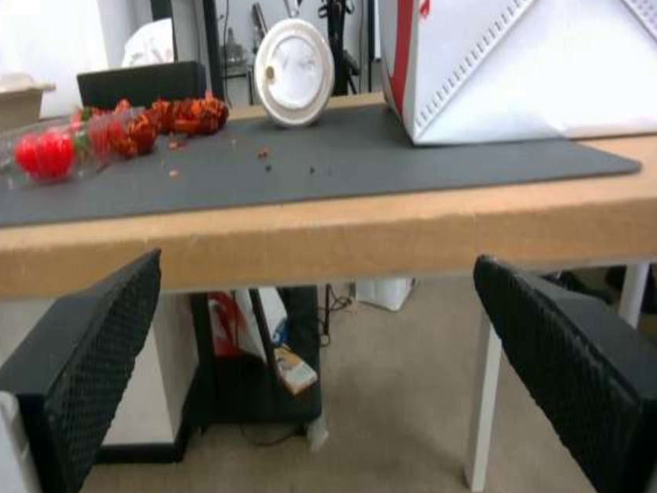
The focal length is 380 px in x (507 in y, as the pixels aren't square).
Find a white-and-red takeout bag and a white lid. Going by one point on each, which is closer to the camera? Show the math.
White-and-red takeout bag: at (500, 51), depth ~ 25.1 cm
White lid: at (295, 67), depth ~ 42.6 cm
Compare the depths: 25.1 < 42.6
Answer: white-and-red takeout bag
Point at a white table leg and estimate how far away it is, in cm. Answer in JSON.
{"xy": [484, 371], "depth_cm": 90.5}
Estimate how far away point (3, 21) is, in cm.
80.5
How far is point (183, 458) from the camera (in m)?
1.099
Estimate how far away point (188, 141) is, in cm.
43.3
